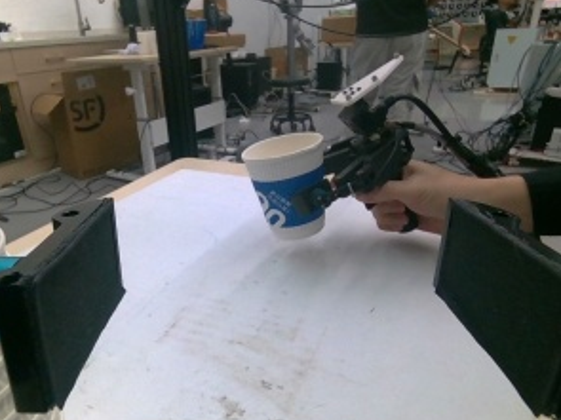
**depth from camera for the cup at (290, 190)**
It's roughly 15.6 inches from the lens.

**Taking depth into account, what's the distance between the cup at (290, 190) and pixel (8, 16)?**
Best guess: 127.8 inches.

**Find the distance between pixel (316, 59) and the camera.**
Its depth is about 179.8 inches.

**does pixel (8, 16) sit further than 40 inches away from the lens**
Yes.

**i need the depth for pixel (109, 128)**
It's 102.1 inches away.

